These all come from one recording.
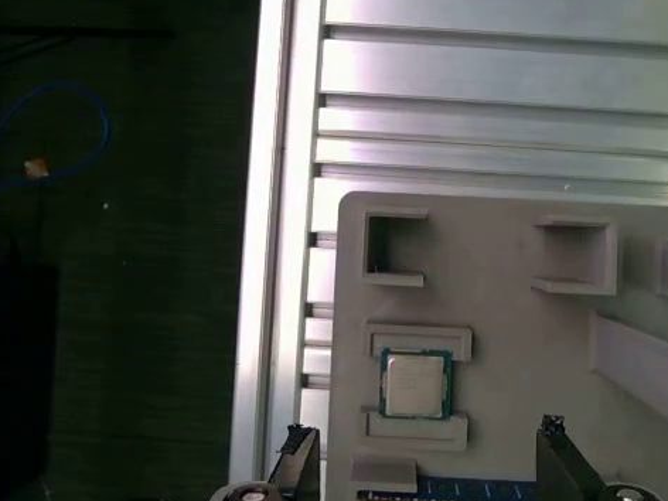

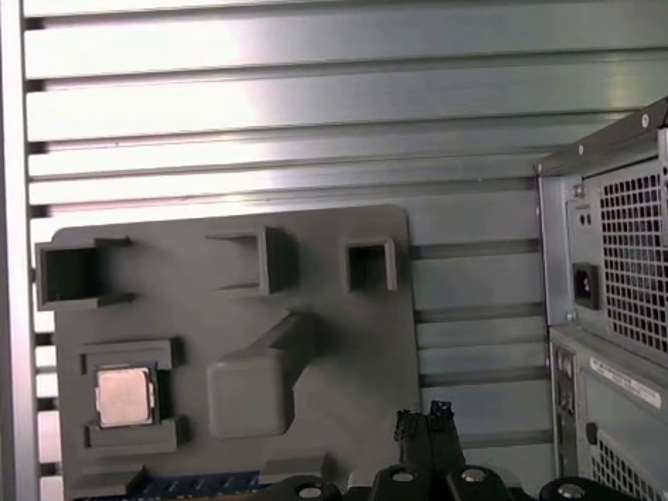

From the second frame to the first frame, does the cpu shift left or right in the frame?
right

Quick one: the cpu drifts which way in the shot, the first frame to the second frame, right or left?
left

